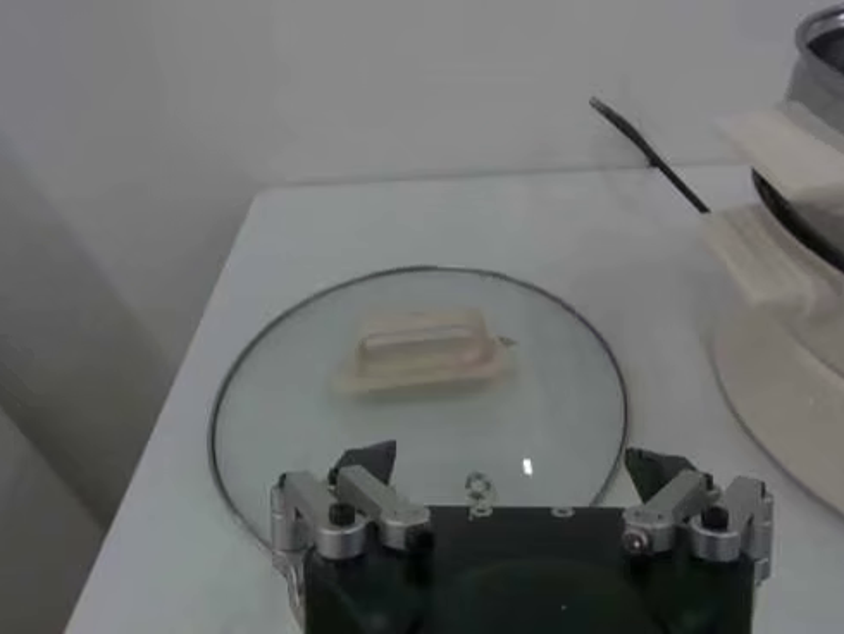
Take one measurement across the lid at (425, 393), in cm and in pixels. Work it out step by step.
Actual size ≈ 27.7 cm
Edges: (213, 417), (619, 373)
Size in the image = √((619 − 213)² + (417 − 373)²) = 408 px
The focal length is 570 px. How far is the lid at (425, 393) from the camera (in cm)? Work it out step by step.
Distance = focal length × actual size / size in the image = 570 × 27.7 / 408 = 38.7 cm
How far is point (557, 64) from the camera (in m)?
0.563
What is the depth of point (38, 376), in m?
0.736
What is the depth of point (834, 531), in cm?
31.1
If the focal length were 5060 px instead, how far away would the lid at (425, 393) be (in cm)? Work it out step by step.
Distance = focal length × actual size / size in the image = 5060 × 27.7 / 408 = 343.5 cm
